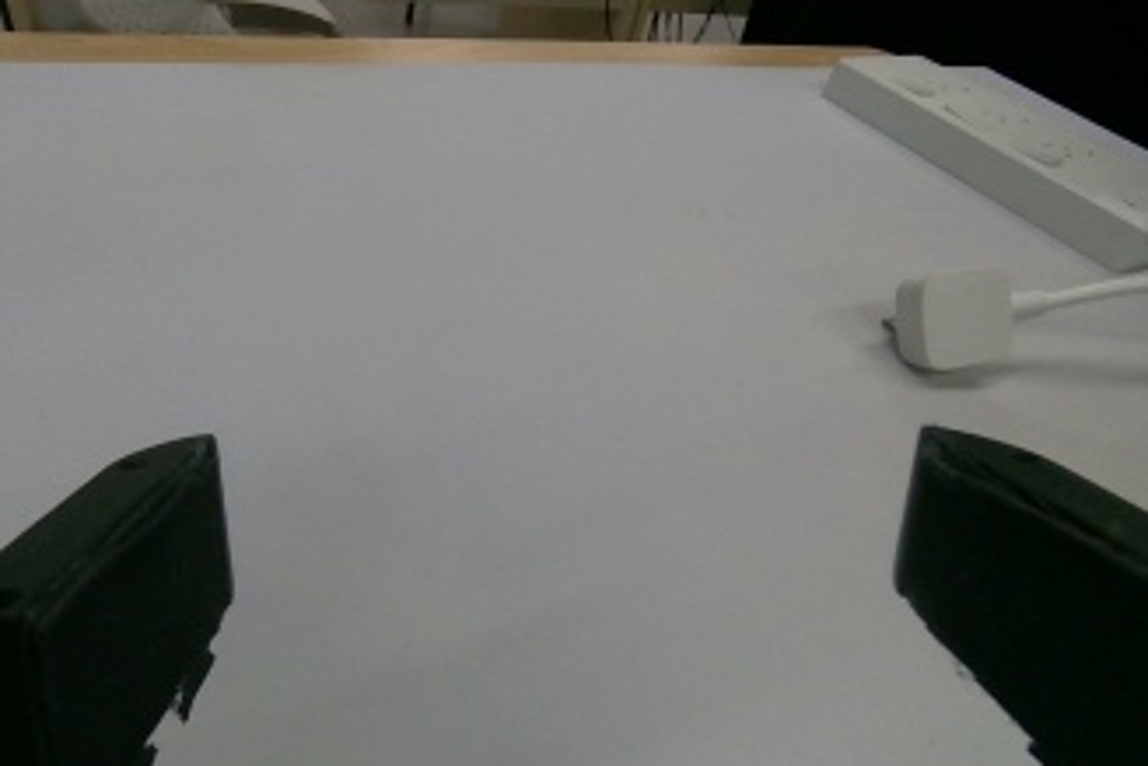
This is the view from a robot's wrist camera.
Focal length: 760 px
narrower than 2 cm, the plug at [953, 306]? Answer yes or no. no
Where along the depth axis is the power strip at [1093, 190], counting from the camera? 39.5 cm
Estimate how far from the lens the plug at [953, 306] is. 28.3 cm
